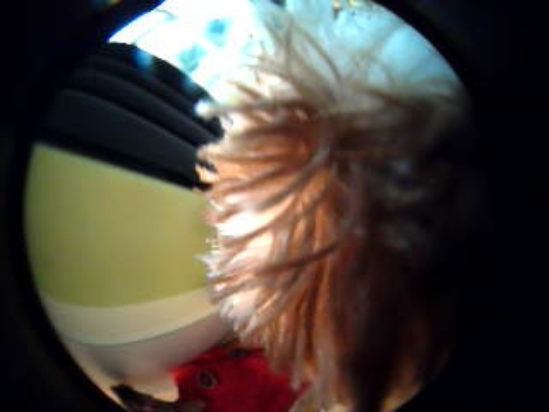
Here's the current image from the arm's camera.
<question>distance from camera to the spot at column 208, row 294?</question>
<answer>About 0.392 metres.</answer>
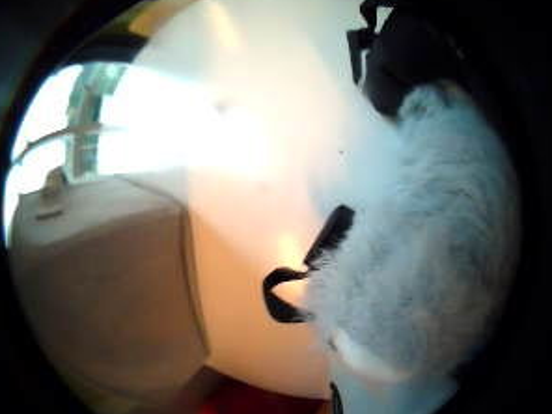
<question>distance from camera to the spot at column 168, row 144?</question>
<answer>About 0.104 metres.</answer>
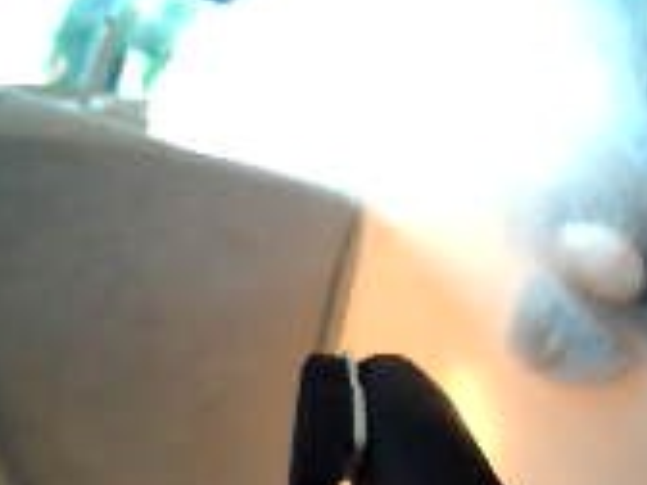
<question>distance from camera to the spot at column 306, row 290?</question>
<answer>About 0.153 metres.</answer>
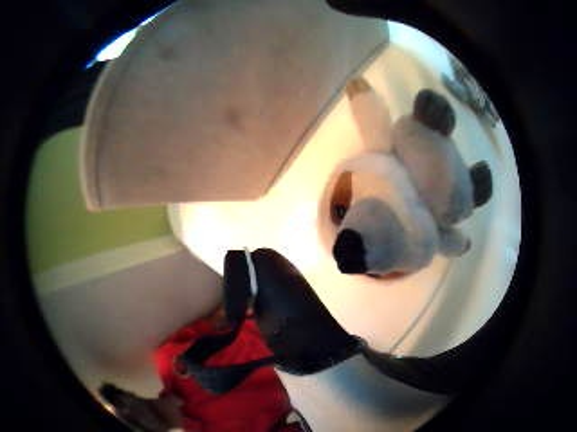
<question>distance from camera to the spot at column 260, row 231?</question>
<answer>About 0.184 metres.</answer>
